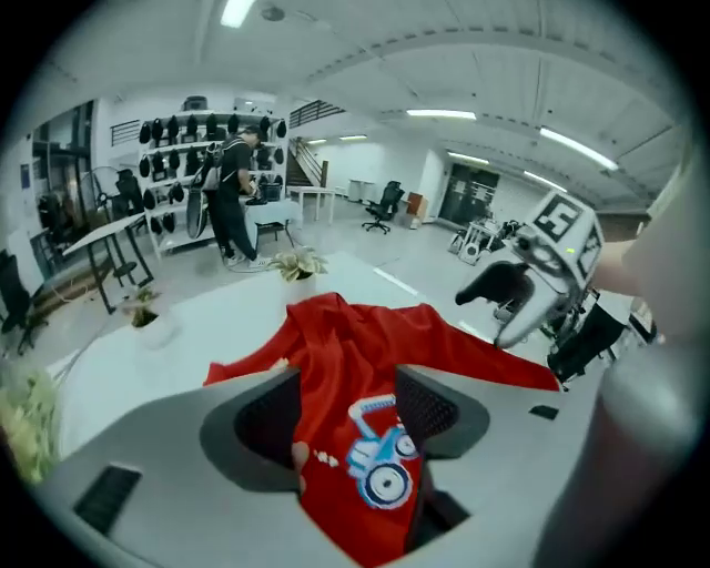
Depth comparison of the spot at [417, 328] and the spot at [240, 235]: the farther is the spot at [240, 235].
Seen from the camera, the spot at [385, 175] lies at a depth of 4.87 m.
The z-distance from the camera to the spot at [424, 252] is 3.11 m.
The photo places the spot at [233, 304] at a depth of 0.24 m.
The distance between the lens and the spot at [449, 201] is 5.86 m.
The spot at [494, 229] is at a depth of 3.04 m.
